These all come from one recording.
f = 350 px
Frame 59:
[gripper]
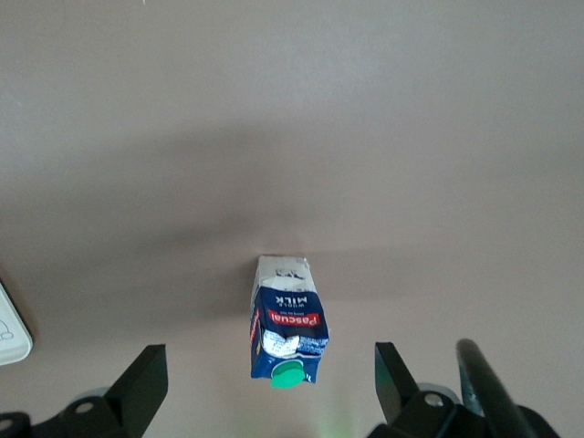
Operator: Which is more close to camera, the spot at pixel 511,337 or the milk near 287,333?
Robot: The milk near 287,333, I think.
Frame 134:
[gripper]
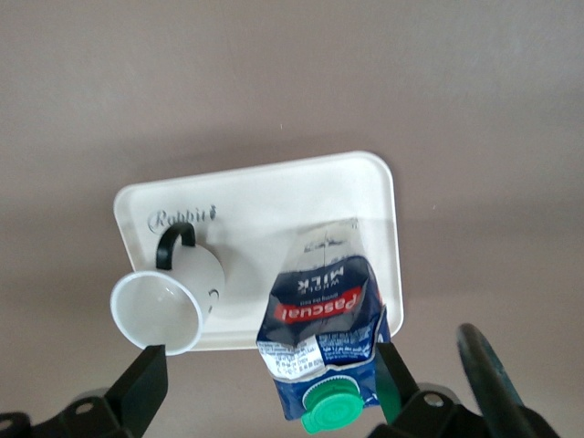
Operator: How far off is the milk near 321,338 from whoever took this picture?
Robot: The milk near 321,338 sits about 18.4cm away.
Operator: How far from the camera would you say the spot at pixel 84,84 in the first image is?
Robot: Estimated at 43.5cm.
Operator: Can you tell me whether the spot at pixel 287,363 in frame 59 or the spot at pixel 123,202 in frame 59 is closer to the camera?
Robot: The nearer one is the spot at pixel 287,363 in frame 59.
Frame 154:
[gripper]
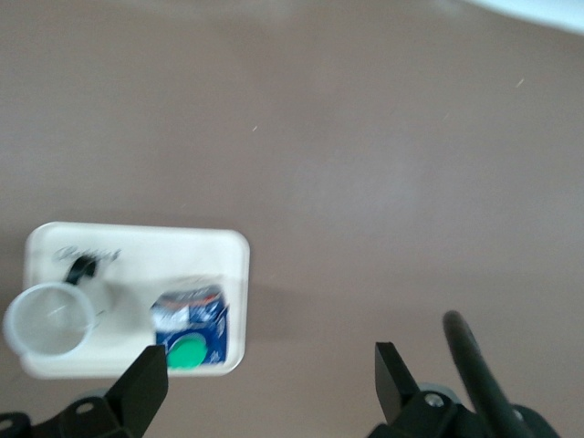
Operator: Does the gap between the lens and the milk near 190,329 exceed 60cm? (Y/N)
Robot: N
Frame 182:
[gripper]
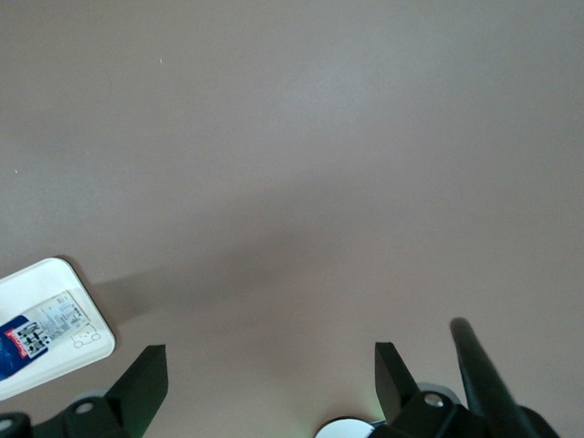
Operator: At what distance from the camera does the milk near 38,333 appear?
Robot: About 55.9cm from the camera.
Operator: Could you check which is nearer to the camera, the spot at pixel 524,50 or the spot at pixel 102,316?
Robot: the spot at pixel 524,50
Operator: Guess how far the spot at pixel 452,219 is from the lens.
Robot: Looks like 62.5cm.
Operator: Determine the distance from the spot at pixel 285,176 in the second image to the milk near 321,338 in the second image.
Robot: Looks like 20.9cm.
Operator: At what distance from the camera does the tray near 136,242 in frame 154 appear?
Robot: The tray near 136,242 in frame 154 sits about 51.8cm away.
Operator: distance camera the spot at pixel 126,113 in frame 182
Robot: 59.2cm from the camera.
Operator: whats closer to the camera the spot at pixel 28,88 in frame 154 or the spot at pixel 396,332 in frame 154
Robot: It looks like the spot at pixel 28,88 in frame 154 is nearer.
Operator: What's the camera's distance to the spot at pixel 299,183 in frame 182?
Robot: About 61.5cm.
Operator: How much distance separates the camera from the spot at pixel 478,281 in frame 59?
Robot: Roughly 55.8cm.
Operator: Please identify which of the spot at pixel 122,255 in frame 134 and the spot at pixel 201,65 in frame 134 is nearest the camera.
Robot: The spot at pixel 201,65 in frame 134 is closer.
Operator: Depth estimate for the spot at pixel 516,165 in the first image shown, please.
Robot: Somewhere near 49.7cm.
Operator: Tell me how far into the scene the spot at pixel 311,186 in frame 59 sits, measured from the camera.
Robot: The camera is 49.4cm from the spot at pixel 311,186 in frame 59.
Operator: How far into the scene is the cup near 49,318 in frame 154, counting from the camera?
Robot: Approximately 46.3cm.
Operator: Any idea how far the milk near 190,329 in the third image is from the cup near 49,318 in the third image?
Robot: I'd say 25.9cm.
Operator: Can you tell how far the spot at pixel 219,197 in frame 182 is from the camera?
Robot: I'd estimate 62.3cm.
